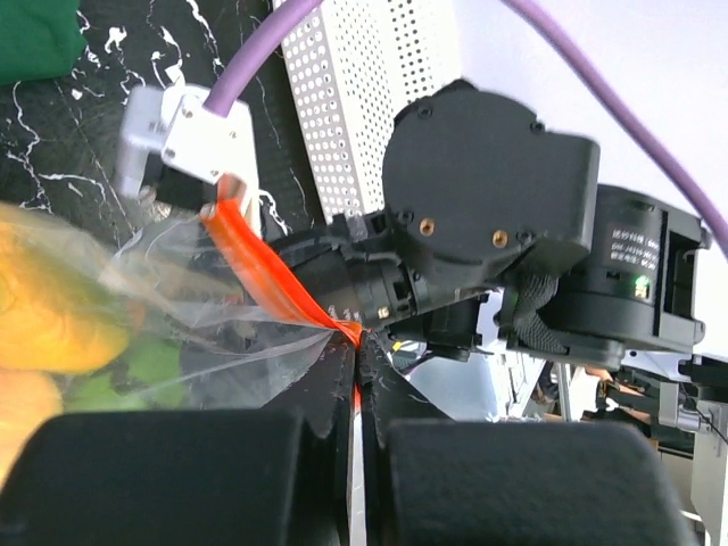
The 3D distance between pixel [490, 51] and pixel [24, 67] comes to 58.6 cm.
The distance between the lens and pixel [262, 118] is 42.5 cm.
The distance from the camera to pixel [445, 174] is 13.5 cm.
From the viewpoint of this photo, pixel [490, 51] is 65.0 cm away.
Between pixel [43, 76] and pixel [341, 113], the more distant from the lens is pixel [341, 113].
Looking at pixel [24, 67] and pixel [346, 35], the one further back is pixel [346, 35].
distance from pixel [262, 118] to pixel [346, 35] is roughly 16.9 cm
Taking depth into account, pixel [43, 76] and pixel [445, 174] are 28.6 cm apart.
